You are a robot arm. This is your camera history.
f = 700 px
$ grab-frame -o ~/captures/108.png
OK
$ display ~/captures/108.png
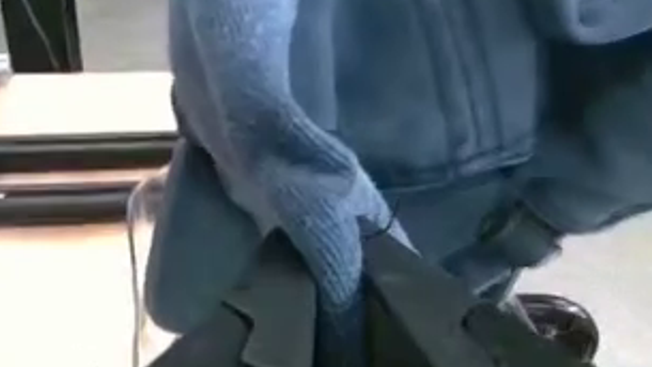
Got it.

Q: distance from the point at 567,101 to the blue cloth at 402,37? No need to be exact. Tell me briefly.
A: It's about 40 mm.
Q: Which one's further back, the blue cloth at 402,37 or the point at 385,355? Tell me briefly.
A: It's the blue cloth at 402,37.
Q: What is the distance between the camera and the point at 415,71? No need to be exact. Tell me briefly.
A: It's about 132 mm away.
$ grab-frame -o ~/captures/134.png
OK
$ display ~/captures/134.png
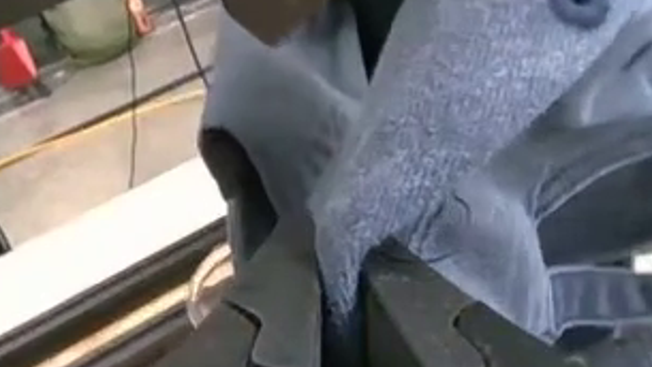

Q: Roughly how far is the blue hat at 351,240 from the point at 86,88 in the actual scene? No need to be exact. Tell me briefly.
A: Approximately 2661 mm.
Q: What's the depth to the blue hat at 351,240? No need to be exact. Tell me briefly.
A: That's 93 mm.
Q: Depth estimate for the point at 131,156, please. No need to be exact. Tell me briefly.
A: Approximately 2084 mm.
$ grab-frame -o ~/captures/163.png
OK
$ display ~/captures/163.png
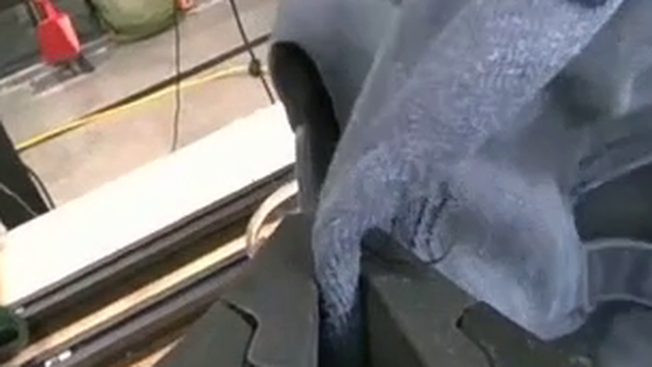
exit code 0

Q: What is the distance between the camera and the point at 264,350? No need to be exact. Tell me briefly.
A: I'd say 66 mm.
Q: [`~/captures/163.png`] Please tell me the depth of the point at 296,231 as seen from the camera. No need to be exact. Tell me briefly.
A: That's 98 mm.
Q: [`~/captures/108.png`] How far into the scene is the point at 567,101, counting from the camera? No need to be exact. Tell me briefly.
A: Somewhere near 146 mm.
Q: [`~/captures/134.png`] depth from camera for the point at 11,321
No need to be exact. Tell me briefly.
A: It's roughly 416 mm from the lens.
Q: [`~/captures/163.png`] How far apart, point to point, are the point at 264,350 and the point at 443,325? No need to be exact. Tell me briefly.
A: 19 mm
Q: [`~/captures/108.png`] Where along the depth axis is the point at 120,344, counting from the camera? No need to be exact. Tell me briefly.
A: It's 378 mm away.
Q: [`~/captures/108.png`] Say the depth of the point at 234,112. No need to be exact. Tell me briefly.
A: Looks like 94 mm.
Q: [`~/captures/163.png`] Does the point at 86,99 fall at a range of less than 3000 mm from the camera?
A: Yes
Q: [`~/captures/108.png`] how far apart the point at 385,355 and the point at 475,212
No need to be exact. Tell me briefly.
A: Somewhere around 71 mm.
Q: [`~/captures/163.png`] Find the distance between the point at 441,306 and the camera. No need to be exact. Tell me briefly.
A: Looks like 77 mm.
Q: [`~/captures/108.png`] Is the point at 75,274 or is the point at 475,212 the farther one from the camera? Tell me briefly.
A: The point at 75,274, it's more distant.
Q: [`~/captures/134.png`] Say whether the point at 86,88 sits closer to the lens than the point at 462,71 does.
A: No
